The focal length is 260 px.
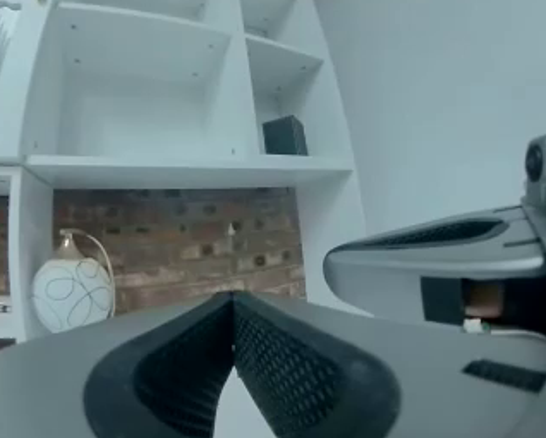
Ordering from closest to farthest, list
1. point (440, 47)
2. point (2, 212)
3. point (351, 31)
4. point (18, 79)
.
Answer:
point (18, 79)
point (2, 212)
point (440, 47)
point (351, 31)

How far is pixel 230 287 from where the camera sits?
76.8cm

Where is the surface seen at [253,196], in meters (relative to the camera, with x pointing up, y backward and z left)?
(0.070, -0.823, 0.061)

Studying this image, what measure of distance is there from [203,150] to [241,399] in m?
0.62

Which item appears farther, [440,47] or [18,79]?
[440,47]

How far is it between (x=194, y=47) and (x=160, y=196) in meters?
0.40

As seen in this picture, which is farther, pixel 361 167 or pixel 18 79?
pixel 361 167

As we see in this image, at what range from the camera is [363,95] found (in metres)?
0.95

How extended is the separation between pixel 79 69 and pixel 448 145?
1.08 meters

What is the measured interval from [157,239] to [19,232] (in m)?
0.39

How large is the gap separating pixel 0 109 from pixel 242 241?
677 mm

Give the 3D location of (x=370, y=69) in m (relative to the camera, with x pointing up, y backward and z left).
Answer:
(0.563, -0.899, -0.401)

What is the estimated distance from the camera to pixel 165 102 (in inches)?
24.37

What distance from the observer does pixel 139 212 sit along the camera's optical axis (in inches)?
24.91

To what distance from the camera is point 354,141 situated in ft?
3.37

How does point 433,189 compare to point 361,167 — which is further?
point 361,167

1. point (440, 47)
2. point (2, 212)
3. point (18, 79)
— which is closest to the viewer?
point (18, 79)

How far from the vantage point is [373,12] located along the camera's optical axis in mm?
812

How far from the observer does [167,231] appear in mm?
673

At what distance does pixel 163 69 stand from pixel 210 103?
15.8cm

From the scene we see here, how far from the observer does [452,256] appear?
8.6 cm

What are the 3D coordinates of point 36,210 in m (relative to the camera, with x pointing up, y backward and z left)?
(-0.004, -0.347, 0.410)

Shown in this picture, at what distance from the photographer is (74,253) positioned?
13.45 inches
